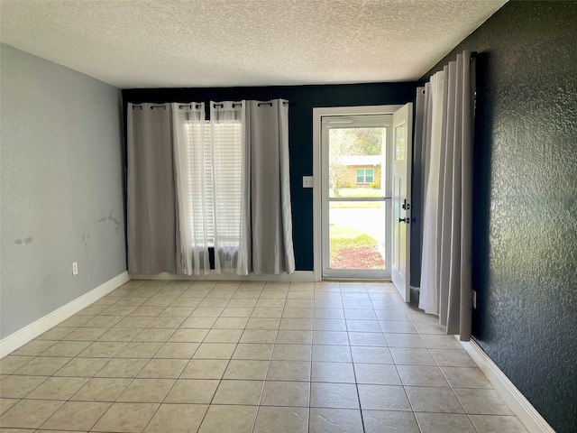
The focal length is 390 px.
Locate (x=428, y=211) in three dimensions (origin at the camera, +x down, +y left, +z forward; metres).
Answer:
(-0.04, -1.14, 3.14)

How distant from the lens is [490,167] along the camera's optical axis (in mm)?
2377

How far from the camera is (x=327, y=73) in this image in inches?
149

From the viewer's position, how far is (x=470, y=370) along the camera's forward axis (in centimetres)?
253

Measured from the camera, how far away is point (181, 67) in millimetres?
3463

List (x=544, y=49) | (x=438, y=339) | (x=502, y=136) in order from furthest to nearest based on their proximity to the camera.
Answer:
(x=438, y=339) → (x=502, y=136) → (x=544, y=49)

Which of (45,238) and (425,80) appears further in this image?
(425,80)

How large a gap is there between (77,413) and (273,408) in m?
1.08

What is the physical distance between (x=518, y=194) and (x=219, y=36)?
214 cm

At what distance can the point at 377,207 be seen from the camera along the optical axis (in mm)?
4555

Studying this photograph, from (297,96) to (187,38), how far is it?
1840 millimetres

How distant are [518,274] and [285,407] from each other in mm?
1460

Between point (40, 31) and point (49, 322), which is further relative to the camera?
point (49, 322)

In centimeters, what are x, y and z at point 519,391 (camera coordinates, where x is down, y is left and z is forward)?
(94, -123, 206)

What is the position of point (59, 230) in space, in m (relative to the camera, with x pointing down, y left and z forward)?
(0.12, 2.02, 3.40)

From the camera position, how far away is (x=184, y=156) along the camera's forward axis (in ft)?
14.5

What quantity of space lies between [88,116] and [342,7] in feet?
9.24

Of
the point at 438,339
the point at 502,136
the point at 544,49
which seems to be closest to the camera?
the point at 544,49

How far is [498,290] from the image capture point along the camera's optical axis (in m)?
2.30

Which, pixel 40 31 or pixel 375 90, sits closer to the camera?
pixel 40 31

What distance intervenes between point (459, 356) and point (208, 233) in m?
2.90

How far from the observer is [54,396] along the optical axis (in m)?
2.29

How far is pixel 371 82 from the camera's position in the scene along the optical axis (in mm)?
4238
